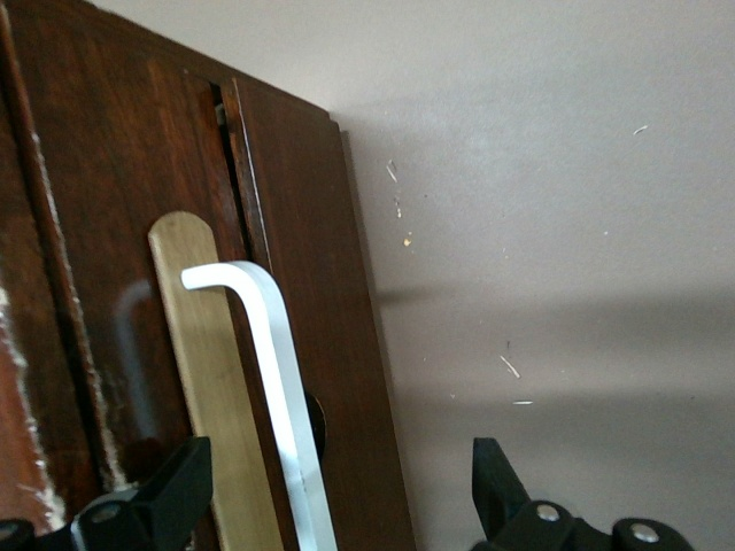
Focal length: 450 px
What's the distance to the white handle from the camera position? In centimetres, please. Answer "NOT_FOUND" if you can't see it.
14.9 centimetres.
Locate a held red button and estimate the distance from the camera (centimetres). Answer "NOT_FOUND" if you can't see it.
NOT_FOUND
